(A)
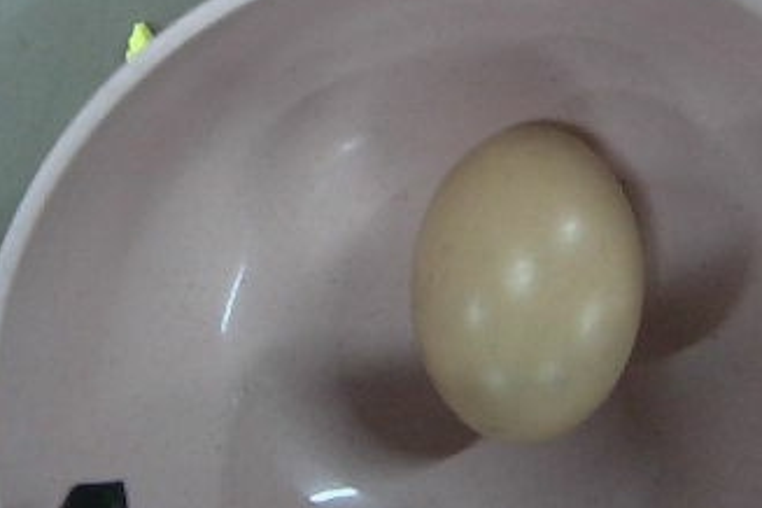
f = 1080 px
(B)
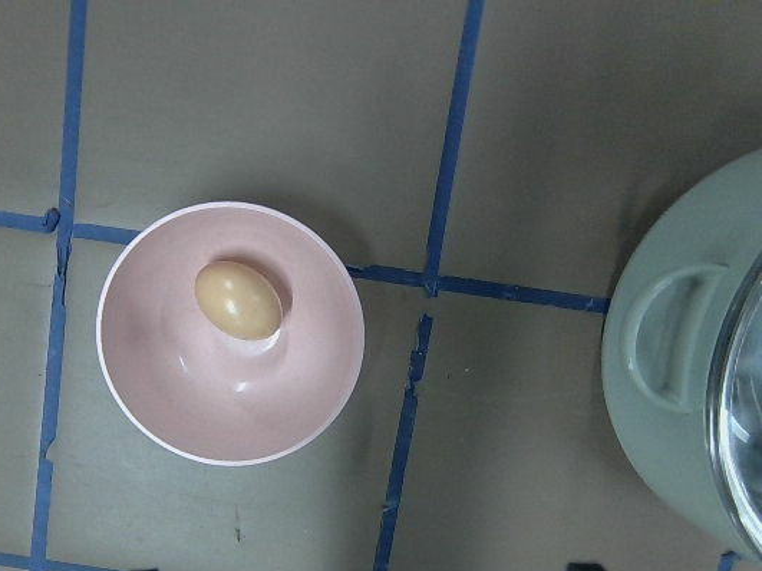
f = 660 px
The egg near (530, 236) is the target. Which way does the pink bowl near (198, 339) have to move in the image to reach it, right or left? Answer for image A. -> right
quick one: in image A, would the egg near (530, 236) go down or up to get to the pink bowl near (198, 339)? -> down
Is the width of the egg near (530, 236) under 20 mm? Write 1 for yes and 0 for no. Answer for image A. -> 0
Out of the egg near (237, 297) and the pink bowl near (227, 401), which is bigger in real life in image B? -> pink bowl
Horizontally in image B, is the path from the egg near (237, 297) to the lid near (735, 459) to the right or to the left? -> right
